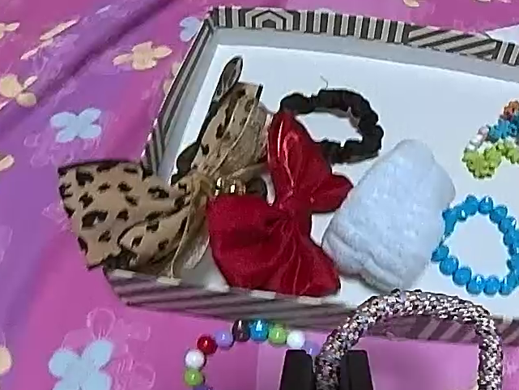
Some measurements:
> Would a person facing the camera see the white fluffy scrunchie to the right of the red bow?
No
> Seen from the reverse side of a transparent slide of this photo, which side of the red bow is the white fluffy scrunchie on: left or right?
Left
